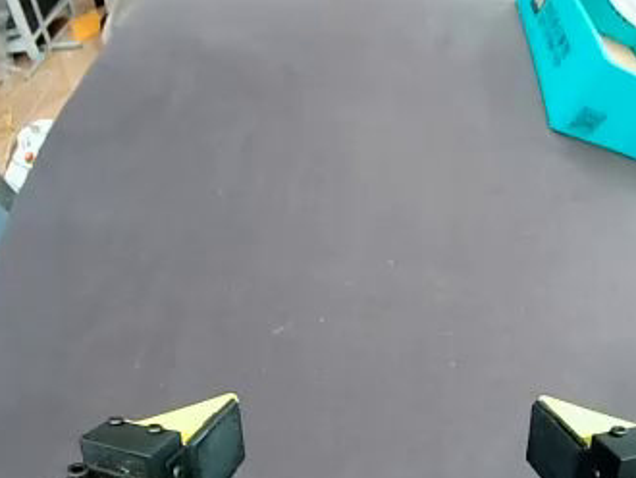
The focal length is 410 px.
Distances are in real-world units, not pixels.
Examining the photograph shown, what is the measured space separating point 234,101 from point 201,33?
0.16 meters

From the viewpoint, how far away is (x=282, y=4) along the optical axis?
1.783 feet

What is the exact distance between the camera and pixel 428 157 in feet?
1.41

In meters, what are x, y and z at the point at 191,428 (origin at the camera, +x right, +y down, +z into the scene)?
(-0.034, 0.047, 0.091)

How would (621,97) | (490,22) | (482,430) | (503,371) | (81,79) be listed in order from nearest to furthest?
(482,430), (503,371), (621,97), (81,79), (490,22)

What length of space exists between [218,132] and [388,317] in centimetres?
26.5

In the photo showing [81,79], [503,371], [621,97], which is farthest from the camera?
[81,79]

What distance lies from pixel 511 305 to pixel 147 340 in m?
0.34

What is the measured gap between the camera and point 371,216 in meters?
0.39

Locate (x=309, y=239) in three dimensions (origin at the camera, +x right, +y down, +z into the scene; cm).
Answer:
(-0.8, 0.1, 37.8)

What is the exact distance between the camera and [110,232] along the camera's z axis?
1.214 ft

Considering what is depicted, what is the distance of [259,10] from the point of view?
1.752 ft

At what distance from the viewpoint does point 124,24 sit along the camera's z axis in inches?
20.30

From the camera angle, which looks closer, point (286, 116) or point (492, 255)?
point (492, 255)

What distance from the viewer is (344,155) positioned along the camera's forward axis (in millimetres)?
422

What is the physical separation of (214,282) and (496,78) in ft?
1.50

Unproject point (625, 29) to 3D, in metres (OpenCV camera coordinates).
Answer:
(0.611, -0.456, 0.580)

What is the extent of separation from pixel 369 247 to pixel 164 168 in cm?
22.9

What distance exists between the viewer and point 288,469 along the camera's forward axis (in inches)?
11.42

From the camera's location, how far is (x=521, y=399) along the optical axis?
318 mm

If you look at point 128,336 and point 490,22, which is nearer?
point 128,336

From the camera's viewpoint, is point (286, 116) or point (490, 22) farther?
point (490, 22)

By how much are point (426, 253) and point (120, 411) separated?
1.048 feet
